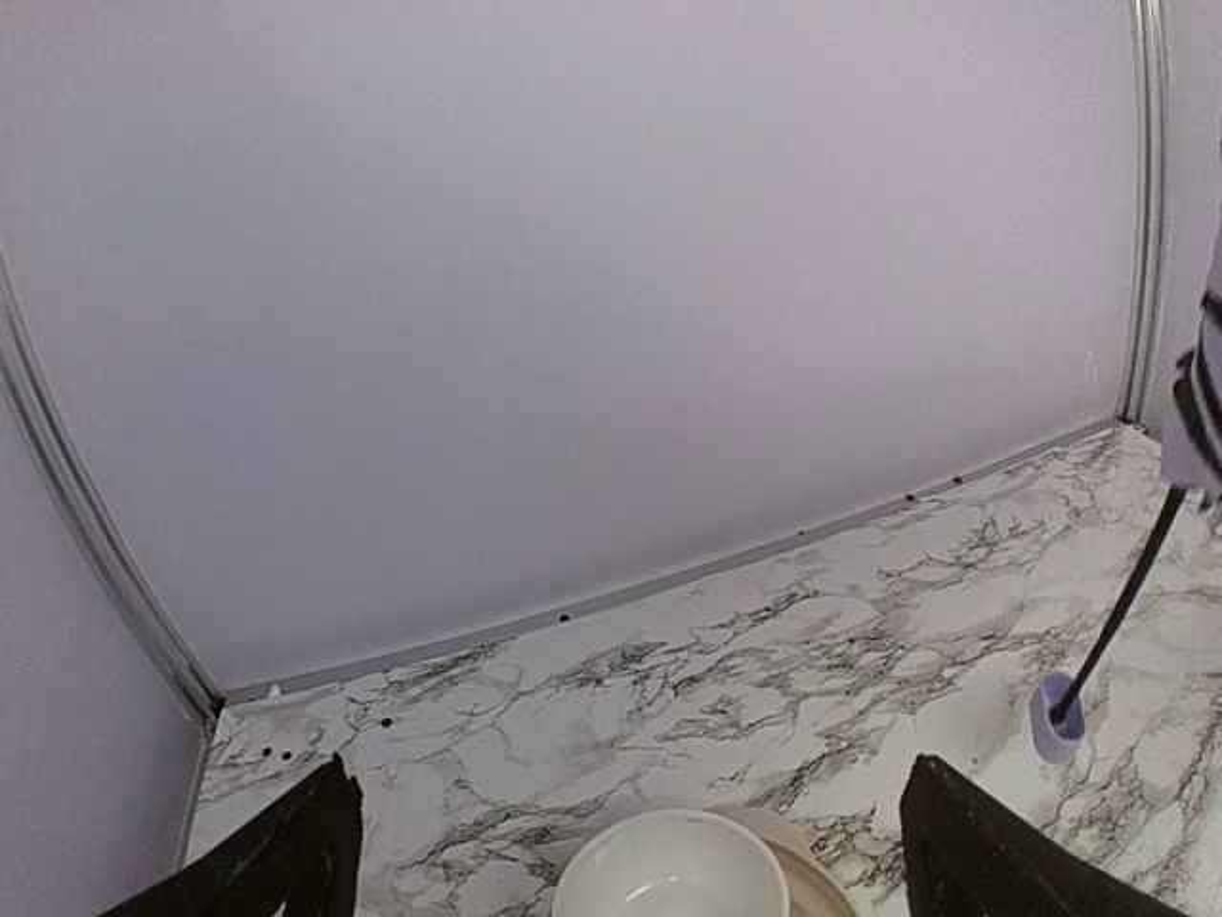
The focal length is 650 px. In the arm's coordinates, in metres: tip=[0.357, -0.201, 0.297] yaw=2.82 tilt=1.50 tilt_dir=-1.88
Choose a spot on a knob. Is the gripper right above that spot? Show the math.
Knob: pixel (1054, 717)
Where the gripper would land: below the picture
Offset right in the picture ≈ 0.213 m
Offset up in the picture ≈ 0.133 m
Picture right, in the arm's axes = (cos(yaw), sin(yaw)) = (cos(2.82), sin(2.82)) = (-0.949, 0.316)
Picture up, in the arm's axes = (-sin(yaw), cos(yaw)) = (-0.316, -0.949)
Move = offset right * picture right + offset up * picture up = 0.213 * (-0.949, 0.316) + 0.133 * (-0.316, -0.949) = (-0.244, -0.059) m
Target = tip + move = (0.357, -0.201) + (-0.244, -0.059) = (0.113, -0.260) m
Length of the move = sqrt((-0.244)^2 + (-0.059)^2) = 0.251 m
Lined up (within 0.02 m)? 0.251 >= 0.02, so no
